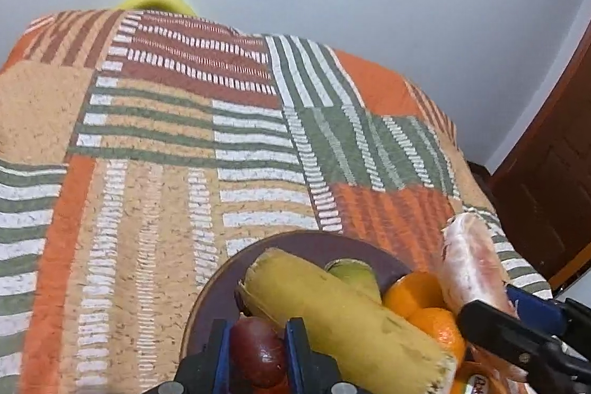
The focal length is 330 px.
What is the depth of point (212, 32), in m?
0.36
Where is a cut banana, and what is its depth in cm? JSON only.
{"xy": [341, 334], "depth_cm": 12.0}
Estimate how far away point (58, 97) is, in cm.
22.4
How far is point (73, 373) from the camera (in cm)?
12.4
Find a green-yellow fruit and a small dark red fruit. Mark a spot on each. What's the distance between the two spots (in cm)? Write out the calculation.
Green-yellow fruit: pixel (351, 270), depth: about 17.7 cm
Small dark red fruit: pixel (261, 352), depth: about 11.1 cm
Difference in the image plane: about 5.5 cm
Depth difference = 17.7 - 11.1 = 6.6 cm
Distance = sqrt(difference in the image plane^2 + depth difference^2) = sqrt(5.5^2 + 6.6^2) = 8.6 cm
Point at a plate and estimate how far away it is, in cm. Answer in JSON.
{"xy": [208, 297], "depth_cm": 15.7}
